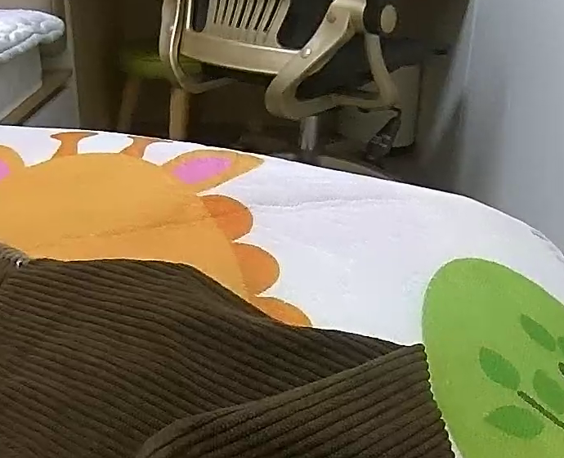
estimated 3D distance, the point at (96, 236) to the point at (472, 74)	132.4 cm
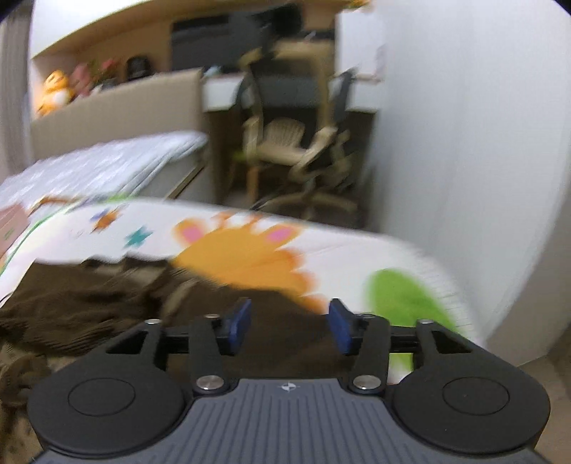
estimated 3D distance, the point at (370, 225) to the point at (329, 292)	127.4 cm
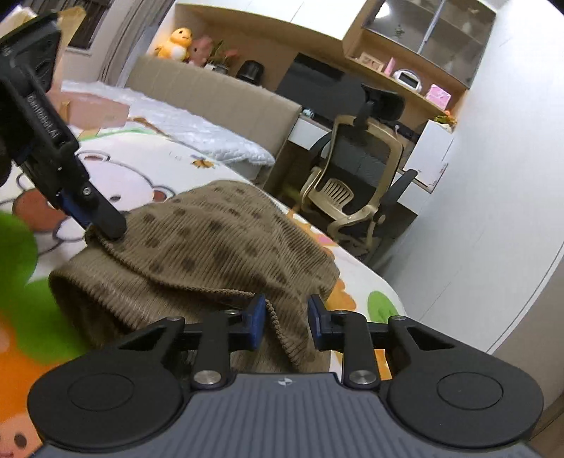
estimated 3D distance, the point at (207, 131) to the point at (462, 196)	122.5 cm
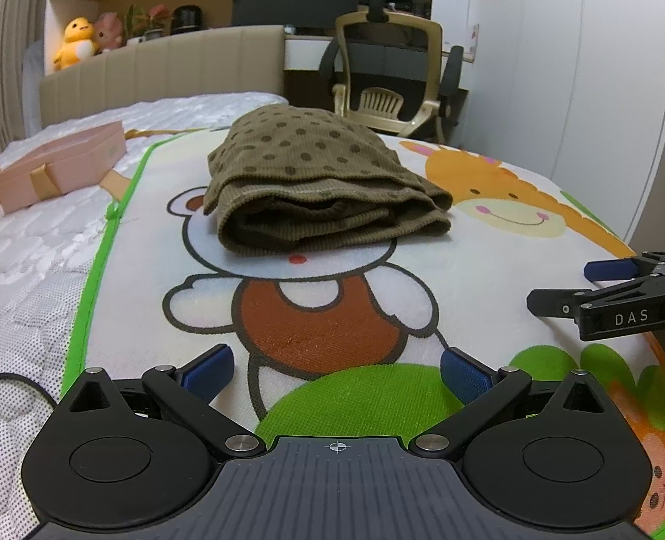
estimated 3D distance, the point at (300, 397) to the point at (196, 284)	10.2 cm
